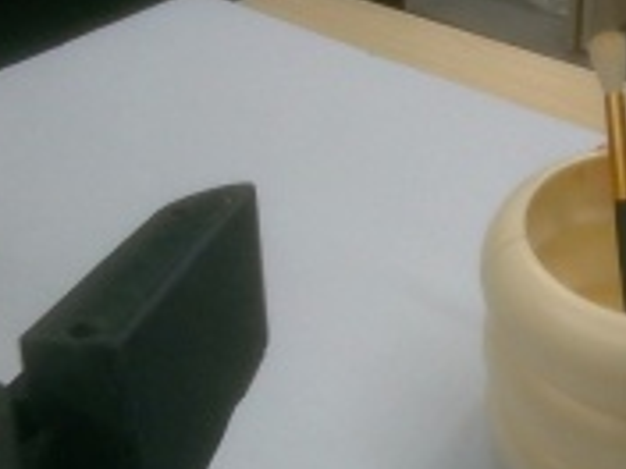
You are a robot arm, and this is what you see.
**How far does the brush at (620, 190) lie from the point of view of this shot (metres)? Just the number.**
0.244

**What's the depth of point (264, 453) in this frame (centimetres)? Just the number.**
30.1

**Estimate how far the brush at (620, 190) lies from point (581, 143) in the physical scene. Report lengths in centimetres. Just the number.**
18.1

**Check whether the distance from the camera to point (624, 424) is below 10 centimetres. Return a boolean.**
false

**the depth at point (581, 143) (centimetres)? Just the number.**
41.5

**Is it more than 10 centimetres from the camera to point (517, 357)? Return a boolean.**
true

